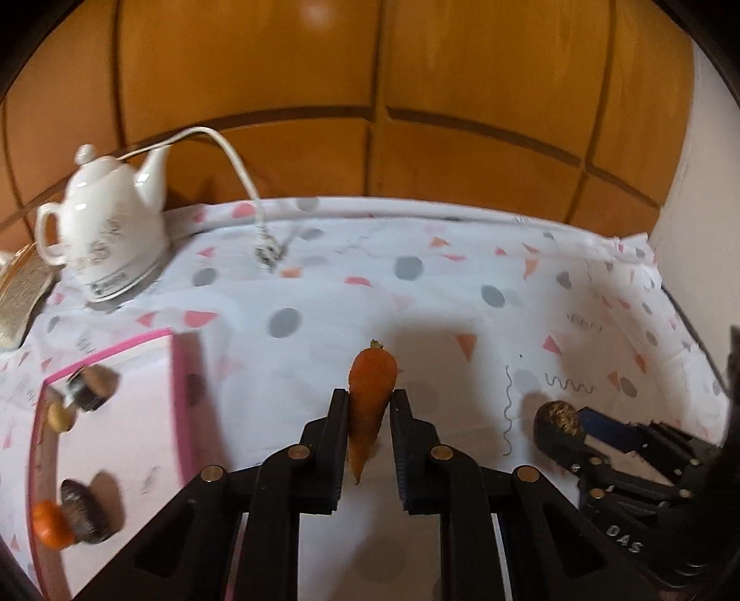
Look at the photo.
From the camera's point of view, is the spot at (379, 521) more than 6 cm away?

yes

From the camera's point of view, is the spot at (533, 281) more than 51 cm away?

no

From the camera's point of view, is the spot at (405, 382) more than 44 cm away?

no

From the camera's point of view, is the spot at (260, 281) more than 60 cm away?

no

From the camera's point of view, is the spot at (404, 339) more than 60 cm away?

no

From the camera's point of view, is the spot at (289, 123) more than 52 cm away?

no

